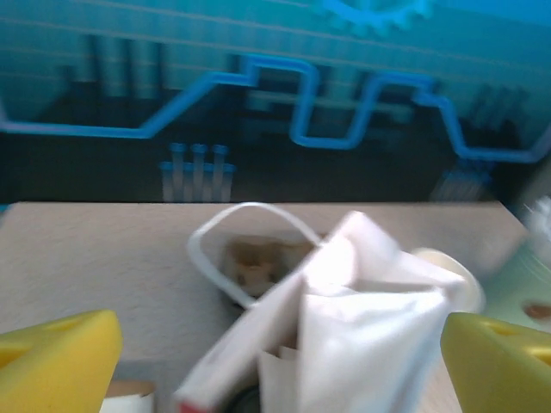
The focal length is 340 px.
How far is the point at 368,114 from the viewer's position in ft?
2.022

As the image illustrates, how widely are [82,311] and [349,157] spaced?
1.727 feet

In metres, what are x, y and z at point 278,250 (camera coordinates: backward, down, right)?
(-0.499, 0.066, 0.005)

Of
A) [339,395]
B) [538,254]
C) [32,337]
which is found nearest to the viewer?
[32,337]

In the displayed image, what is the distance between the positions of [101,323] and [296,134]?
0.559 m

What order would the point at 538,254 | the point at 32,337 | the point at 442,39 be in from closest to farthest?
the point at 32,337 → the point at 538,254 → the point at 442,39

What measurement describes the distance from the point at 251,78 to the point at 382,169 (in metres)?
0.344

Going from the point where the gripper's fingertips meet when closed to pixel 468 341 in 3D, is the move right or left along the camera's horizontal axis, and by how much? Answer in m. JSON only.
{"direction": "right", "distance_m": 0.046}

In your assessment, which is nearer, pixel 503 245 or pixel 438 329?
pixel 438 329

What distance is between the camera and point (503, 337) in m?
0.073

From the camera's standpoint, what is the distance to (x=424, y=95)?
61.1 cm

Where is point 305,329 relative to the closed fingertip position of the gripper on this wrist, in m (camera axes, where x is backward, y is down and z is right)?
(-0.170, 0.063, 0.022)

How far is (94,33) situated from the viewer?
446mm

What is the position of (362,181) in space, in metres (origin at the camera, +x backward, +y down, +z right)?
(-0.719, -0.053, 0.187)

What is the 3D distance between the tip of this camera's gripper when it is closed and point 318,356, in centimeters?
18.7

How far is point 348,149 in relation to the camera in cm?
65.7

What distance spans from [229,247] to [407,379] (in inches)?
11.01

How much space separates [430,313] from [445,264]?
0.179m

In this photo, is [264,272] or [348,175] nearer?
[264,272]

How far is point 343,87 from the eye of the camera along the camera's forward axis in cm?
57.1

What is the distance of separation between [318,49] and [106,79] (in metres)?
0.322

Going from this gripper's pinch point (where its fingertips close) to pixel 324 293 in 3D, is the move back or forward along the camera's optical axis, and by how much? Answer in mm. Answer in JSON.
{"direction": "forward", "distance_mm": 181}

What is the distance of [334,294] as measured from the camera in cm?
27.5

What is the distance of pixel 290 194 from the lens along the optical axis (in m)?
0.702

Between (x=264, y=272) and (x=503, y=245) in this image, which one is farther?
(x=503, y=245)

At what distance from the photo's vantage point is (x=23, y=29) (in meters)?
0.428

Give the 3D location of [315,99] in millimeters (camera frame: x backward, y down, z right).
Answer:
(-575, -183, 69)
